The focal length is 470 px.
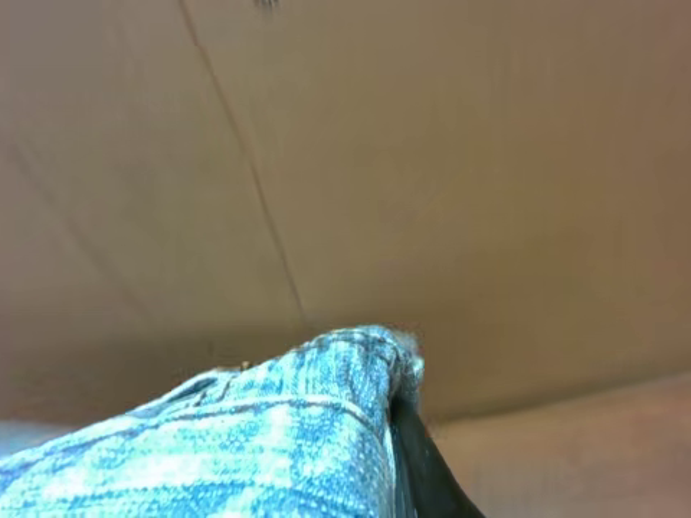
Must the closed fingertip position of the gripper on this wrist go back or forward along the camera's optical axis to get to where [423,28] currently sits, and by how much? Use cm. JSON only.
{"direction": "forward", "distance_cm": 21.2}

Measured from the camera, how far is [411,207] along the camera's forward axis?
1.324ft

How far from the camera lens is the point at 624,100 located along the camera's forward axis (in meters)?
0.353

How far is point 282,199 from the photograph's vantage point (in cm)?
38.6

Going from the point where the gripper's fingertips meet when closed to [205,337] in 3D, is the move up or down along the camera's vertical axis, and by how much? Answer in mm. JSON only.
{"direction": "down", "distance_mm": 46}

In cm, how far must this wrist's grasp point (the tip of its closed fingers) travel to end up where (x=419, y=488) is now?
3.6

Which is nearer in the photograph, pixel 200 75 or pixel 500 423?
pixel 200 75

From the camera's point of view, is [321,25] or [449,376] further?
[449,376]

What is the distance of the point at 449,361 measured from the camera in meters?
0.561

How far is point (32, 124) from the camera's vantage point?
1.065ft

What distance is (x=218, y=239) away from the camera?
0.406 m

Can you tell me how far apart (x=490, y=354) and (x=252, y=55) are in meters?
0.427

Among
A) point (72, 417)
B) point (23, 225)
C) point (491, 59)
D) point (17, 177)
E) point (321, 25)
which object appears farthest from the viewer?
point (72, 417)

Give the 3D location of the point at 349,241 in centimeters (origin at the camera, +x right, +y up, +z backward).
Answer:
(0.4, 1.6, -42.2)

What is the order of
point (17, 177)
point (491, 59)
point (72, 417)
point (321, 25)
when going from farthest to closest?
point (72, 417) > point (17, 177) > point (491, 59) > point (321, 25)

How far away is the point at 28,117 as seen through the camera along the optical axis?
1.055 ft

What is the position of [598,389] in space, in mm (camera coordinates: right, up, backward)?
(334, -172, -594)

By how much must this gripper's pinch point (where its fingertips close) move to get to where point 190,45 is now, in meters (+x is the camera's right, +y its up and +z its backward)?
(-0.104, 0.171, -0.207)

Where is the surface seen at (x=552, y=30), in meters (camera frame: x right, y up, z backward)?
(0.144, 0.159, -0.314)

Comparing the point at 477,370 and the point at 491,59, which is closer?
the point at 491,59

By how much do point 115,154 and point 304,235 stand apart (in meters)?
0.156

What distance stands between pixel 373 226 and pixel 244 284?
0.134 meters

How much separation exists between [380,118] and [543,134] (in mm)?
135

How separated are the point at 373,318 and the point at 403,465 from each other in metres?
0.433

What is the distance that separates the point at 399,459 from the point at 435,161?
331mm

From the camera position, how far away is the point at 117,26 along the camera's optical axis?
0.291 meters

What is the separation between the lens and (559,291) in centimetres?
49.6
